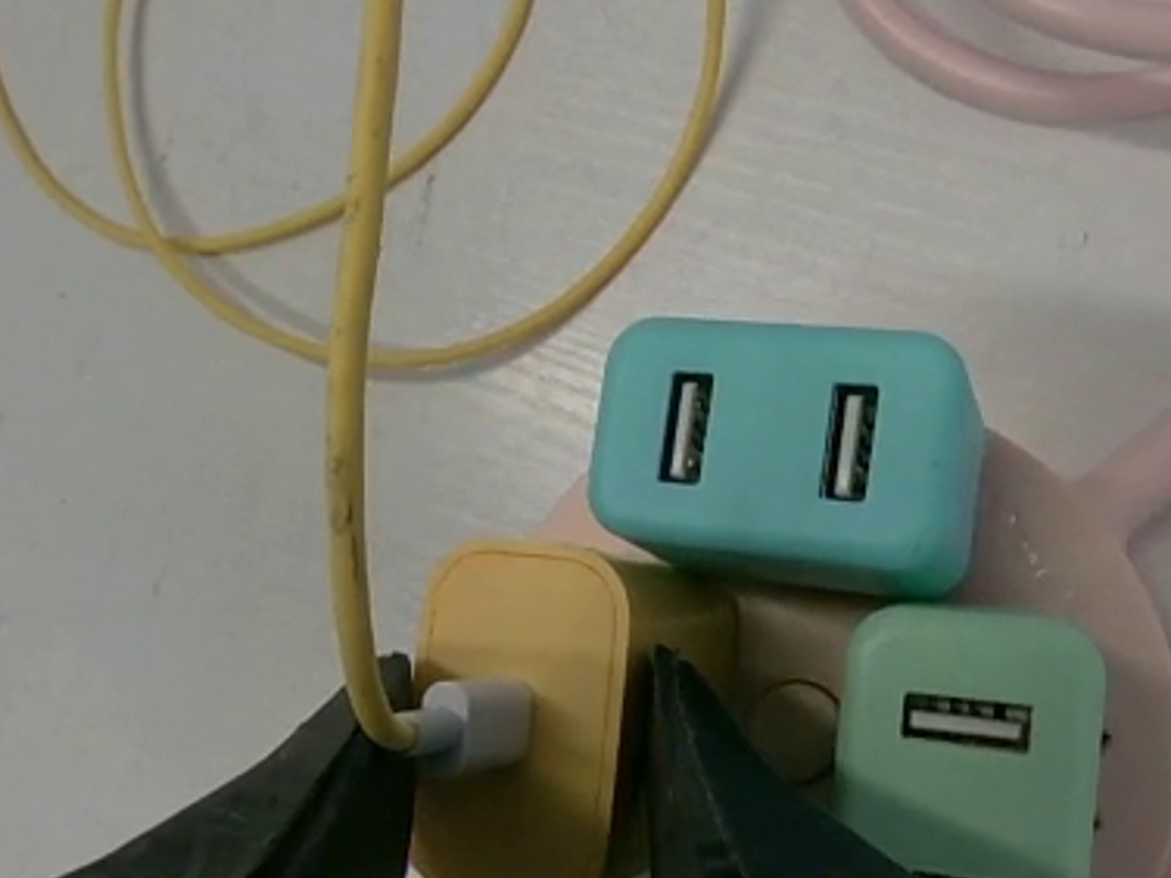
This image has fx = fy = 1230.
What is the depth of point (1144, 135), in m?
0.17
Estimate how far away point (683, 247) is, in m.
0.20
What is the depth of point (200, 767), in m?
0.22
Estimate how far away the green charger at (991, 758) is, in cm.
11.9
